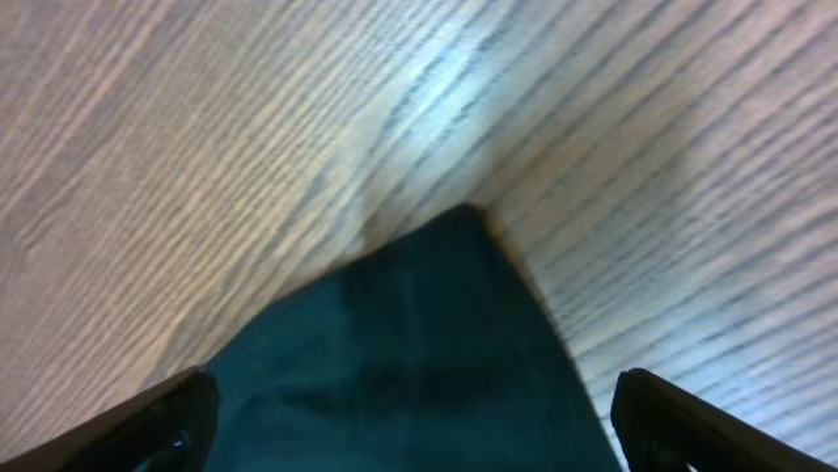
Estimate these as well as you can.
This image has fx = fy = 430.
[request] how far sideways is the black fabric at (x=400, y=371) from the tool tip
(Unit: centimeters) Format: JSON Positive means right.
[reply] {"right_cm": -0.7}
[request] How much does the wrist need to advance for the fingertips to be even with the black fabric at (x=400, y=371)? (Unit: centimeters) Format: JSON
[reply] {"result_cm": 7.3}
